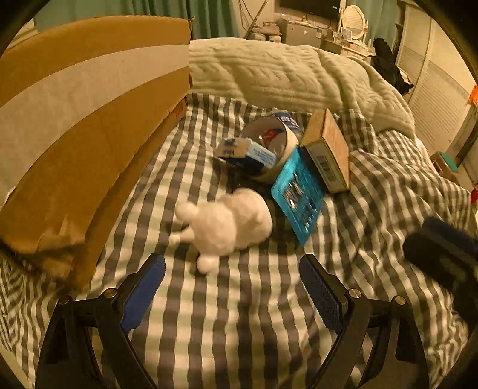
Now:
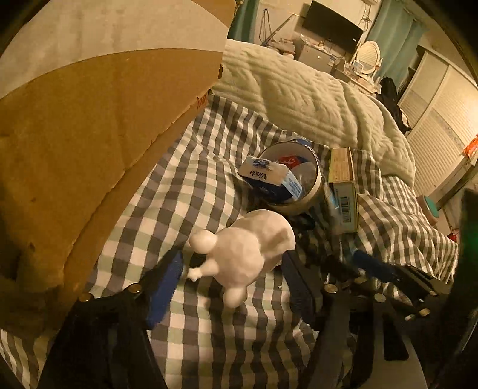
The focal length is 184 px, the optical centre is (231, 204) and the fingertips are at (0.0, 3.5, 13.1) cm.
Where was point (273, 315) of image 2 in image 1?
[259, 277]
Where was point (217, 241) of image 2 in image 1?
[198, 212]
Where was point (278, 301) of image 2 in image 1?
[265, 265]
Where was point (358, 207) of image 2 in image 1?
[349, 164]
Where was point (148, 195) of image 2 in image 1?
[139, 188]
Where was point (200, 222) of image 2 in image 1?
[181, 198]
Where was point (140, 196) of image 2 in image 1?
[134, 191]
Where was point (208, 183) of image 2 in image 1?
[187, 167]
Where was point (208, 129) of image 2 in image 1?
[192, 124]
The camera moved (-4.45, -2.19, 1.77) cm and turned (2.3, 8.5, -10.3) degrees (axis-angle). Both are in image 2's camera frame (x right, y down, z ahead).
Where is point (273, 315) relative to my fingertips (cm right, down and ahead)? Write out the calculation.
Same point in image 1: (259, 277)
Lens distortion: too large to triangulate
Estimated depth: about 12.9 cm
Right of the camera: about 3.4 cm
Down from the camera: about 9.0 cm
From the fingertips = (right, down, depth) - fingertips = (3.4, 9.0, 12.9) - (0.0, 3.5, 13.1) = (3.4, 5.5, -0.2) cm
If I closed now, would that point be between the fingertips? no
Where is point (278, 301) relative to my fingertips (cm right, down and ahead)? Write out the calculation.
Same point in image 1: (265, 265)
Lens distortion: too large to triangulate
Estimated depth: about 14.1 cm
Right of the camera: about 4.0 cm
Down from the camera: about 8.3 cm
From the fingertips = (right, down, depth) - fingertips = (4.0, 8.3, 14.1) - (0.0, 3.5, 13.1) = (4.0, 4.8, 1.0) cm
If I closed now, would that point be between the fingertips? no
